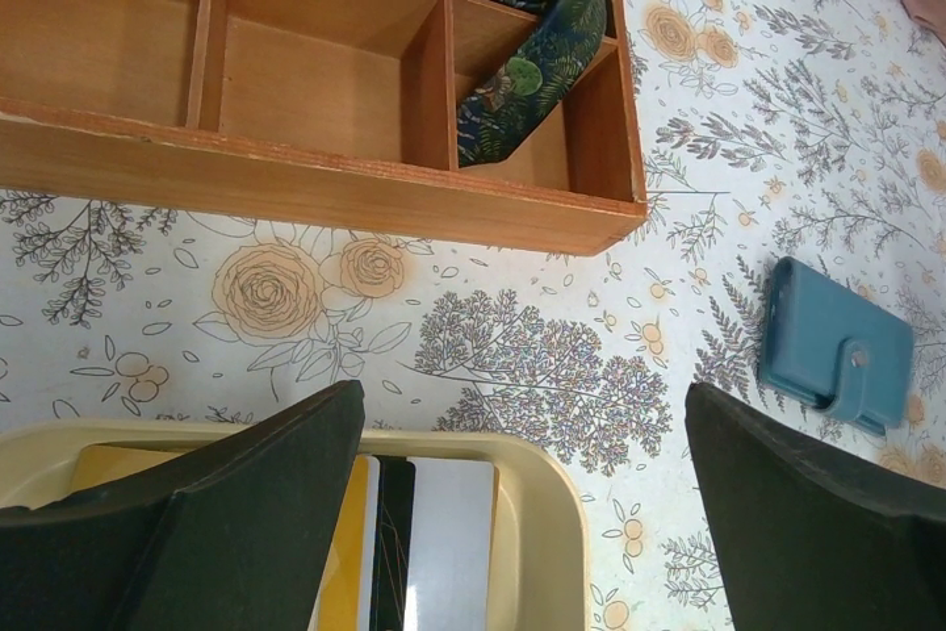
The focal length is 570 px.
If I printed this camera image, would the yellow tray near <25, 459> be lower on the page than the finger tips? Yes
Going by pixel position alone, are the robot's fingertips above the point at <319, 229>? No
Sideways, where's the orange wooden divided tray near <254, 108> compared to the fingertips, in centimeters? Left by 11.1 cm
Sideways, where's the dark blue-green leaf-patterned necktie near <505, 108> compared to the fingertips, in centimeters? Left by 1.1 cm
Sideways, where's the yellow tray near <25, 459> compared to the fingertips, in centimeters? Left by 14.9 cm
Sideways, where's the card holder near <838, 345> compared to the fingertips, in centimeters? Right by 17.5 cm
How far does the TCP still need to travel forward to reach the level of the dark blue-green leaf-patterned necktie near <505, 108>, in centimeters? 15.1 cm
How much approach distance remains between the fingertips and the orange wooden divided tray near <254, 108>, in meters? 0.131 m
